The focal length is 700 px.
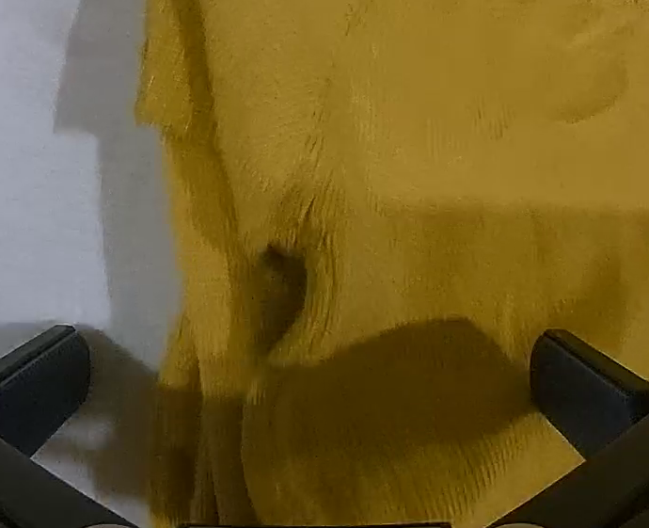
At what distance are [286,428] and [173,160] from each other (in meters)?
0.063

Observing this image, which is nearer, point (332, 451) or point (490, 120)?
point (332, 451)

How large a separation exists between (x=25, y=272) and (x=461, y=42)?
0.118m

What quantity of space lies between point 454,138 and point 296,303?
0.177 ft

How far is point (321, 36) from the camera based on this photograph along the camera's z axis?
15.2cm

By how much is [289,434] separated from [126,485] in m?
0.037

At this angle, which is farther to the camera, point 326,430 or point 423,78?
point 423,78

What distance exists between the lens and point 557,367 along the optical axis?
13.0cm

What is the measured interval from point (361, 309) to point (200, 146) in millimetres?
51

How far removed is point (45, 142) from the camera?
0.154 metres

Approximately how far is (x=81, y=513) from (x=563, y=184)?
0.139 m

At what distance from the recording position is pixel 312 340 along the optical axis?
136 millimetres

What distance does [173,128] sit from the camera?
0.154 m

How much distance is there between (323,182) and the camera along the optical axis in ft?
0.462

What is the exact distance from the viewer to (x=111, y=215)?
155mm

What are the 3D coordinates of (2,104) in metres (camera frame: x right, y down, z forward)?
(-0.078, -0.037, 0.154)

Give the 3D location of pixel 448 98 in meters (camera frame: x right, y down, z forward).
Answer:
(0.030, -0.039, 0.162)

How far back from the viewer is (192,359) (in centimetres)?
14.6

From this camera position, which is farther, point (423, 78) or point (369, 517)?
point (423, 78)

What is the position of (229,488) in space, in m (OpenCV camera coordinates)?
(-0.018, 0.045, 0.133)

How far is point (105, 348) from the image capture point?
0.473 feet
